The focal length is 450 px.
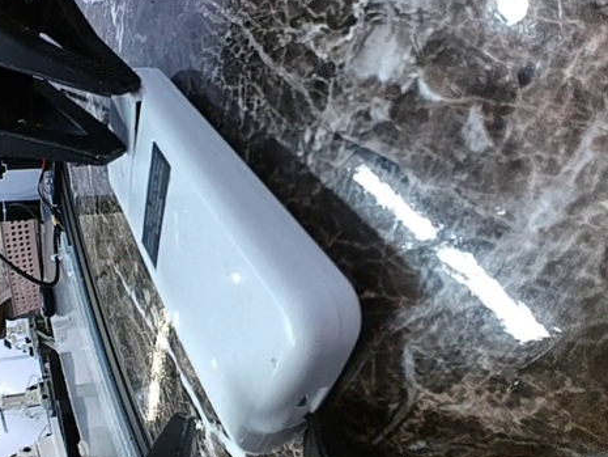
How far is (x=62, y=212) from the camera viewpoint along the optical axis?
47.8cm

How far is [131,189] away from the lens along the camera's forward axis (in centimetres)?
14.1

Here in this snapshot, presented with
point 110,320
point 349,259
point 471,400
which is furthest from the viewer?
point 110,320

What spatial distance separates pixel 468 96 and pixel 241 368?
0.220ft

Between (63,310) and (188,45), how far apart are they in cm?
54.7

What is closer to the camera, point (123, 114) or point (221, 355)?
point (221, 355)

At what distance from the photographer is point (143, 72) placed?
5.51 inches

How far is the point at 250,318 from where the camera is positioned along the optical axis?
0.084 meters

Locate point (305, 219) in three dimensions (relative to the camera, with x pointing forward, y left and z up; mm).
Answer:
(99, 0, 2)

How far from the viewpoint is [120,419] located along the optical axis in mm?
311

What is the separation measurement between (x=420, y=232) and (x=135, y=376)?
0.753 ft

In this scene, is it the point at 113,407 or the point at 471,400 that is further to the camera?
the point at 113,407

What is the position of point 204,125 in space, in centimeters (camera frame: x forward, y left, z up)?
(11.8, 2.7, 2.8)

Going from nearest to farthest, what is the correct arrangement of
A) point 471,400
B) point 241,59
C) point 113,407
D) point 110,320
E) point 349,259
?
point 471,400
point 349,259
point 241,59
point 110,320
point 113,407

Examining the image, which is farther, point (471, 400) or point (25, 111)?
point (25, 111)

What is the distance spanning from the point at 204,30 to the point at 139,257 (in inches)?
4.81

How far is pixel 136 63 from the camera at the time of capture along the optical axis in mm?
192

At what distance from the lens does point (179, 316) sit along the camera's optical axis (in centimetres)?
11.6

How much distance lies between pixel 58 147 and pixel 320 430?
0.118m

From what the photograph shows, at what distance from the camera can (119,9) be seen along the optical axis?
0.712 feet

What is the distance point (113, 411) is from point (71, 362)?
0.971 ft

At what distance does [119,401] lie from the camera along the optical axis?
12.02 inches

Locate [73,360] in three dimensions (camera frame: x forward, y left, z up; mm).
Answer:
(534, 307, -184)
